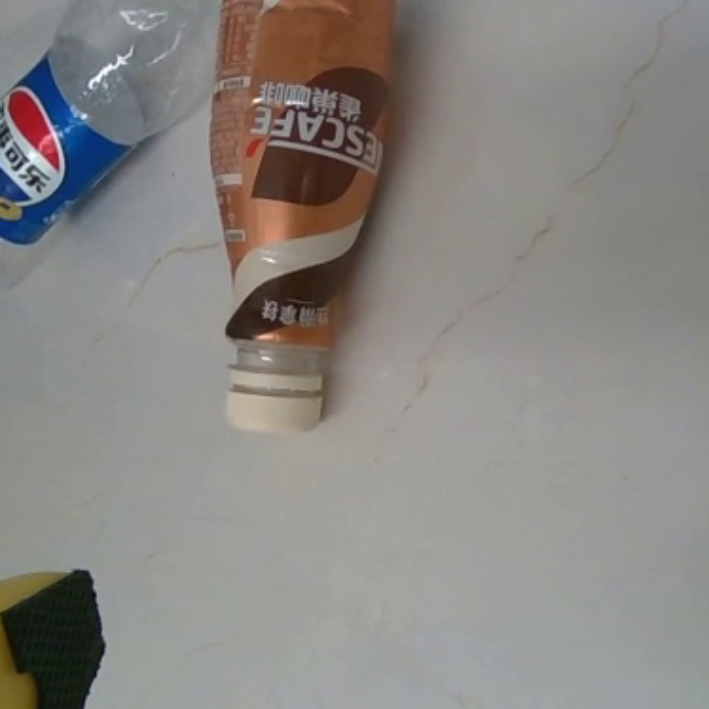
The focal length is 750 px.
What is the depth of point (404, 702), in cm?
22.9
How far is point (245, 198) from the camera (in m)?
0.238
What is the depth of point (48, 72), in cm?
31.1
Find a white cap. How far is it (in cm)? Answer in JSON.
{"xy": [266, 402], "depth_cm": 24.4}
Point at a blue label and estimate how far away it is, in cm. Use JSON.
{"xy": [33, 156], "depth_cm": 31.8}
